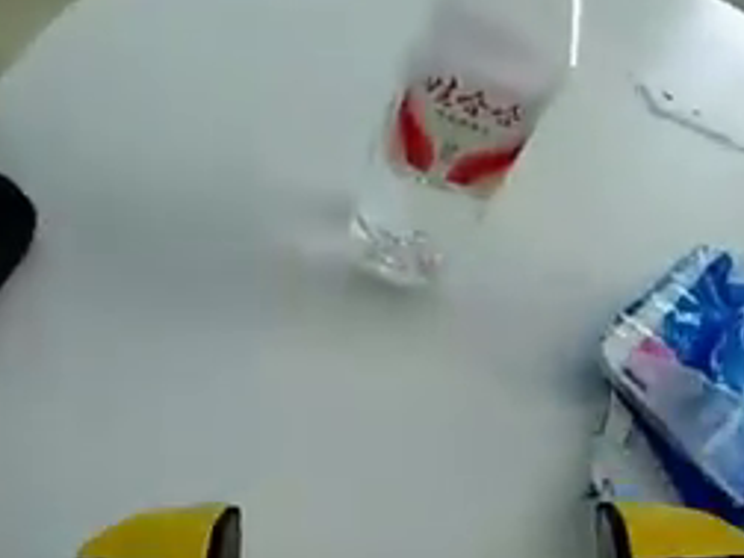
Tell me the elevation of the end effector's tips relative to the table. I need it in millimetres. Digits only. 80
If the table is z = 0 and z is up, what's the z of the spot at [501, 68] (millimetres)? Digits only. 112
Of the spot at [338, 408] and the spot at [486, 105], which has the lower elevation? spot at [338, 408]
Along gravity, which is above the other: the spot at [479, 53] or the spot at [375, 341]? spot at [479, 53]
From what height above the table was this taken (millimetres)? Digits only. 198
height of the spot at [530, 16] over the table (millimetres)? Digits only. 130
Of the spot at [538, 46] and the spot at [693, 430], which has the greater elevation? spot at [538, 46]
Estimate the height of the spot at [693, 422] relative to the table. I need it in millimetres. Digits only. 33
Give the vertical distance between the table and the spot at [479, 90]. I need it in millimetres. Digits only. 103
